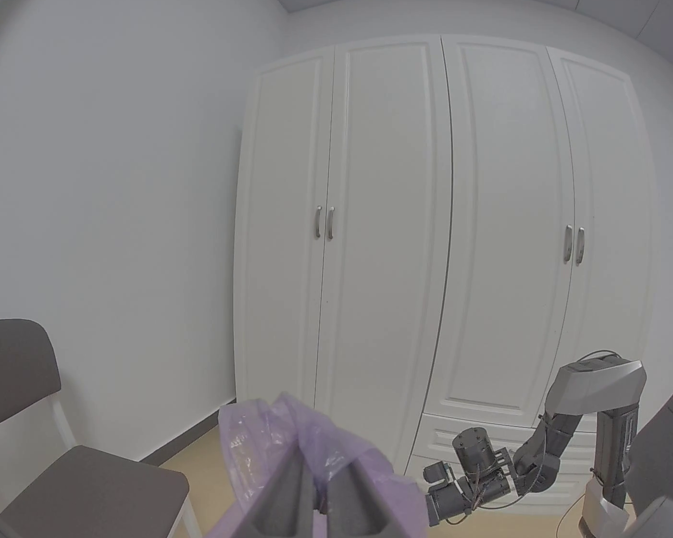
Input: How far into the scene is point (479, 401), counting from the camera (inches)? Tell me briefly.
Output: Along the camera's viewing axis, point (479, 401) is 26.8 in out.
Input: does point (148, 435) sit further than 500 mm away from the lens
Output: yes
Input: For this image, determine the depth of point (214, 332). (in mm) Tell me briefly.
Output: Measured from the camera, point (214, 332) is 1138 mm away.
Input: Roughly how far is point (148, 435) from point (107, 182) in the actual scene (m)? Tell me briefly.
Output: The actual distance between point (148, 435) and point (107, 182) is close to 0.995 m.
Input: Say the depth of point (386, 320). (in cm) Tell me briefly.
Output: Relative to the camera, point (386, 320) sits at a depth of 78.6 cm.
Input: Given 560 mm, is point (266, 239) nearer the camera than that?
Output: no
